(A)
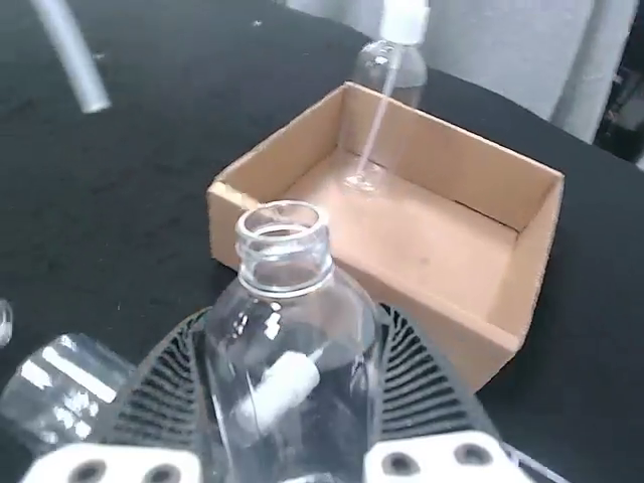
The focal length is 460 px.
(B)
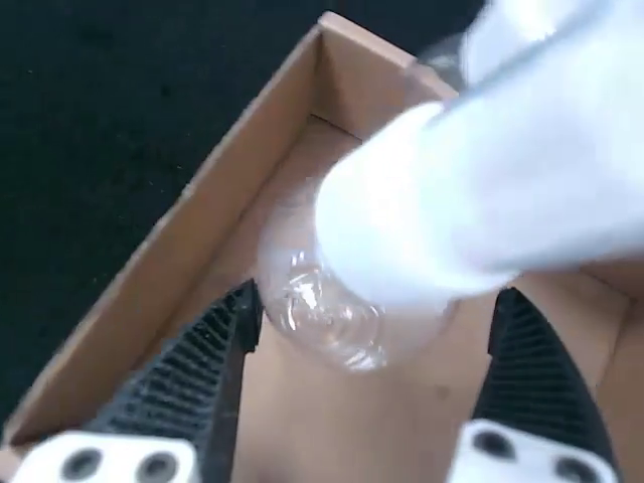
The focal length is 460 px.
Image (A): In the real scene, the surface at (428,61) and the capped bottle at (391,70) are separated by 0.361m, point to point.
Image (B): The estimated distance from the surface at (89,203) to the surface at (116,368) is 0.073m.
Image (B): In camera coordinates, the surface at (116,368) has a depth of 0.153m.
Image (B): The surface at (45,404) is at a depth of 0.120m.
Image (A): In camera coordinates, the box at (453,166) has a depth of 0.312m.
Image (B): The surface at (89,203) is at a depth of 0.188m.
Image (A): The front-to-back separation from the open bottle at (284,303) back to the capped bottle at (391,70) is 0.153m.
